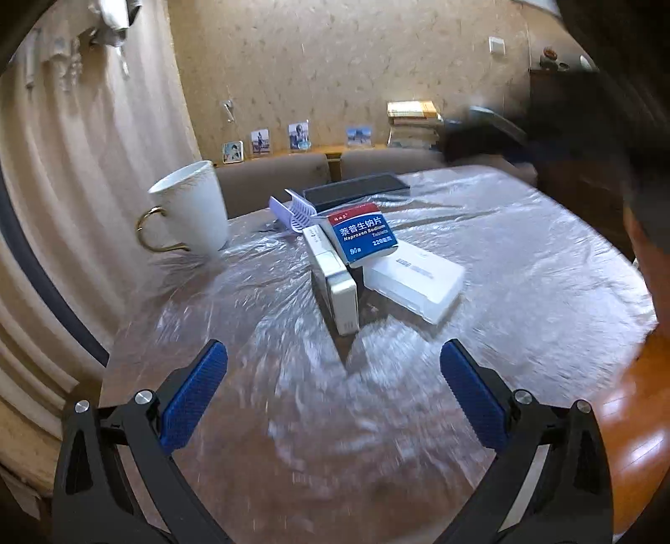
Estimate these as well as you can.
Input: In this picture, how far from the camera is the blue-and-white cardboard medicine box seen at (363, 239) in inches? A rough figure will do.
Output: 8
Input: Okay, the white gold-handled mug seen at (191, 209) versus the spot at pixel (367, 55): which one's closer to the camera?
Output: white gold-handled mug seen at (191, 209)
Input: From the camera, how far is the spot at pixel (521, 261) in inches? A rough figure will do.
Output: 9
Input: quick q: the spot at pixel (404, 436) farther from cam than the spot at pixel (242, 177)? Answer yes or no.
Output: No.
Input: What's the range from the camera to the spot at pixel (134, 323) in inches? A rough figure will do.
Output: 10
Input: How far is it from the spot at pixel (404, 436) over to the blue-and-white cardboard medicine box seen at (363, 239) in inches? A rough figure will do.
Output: 6
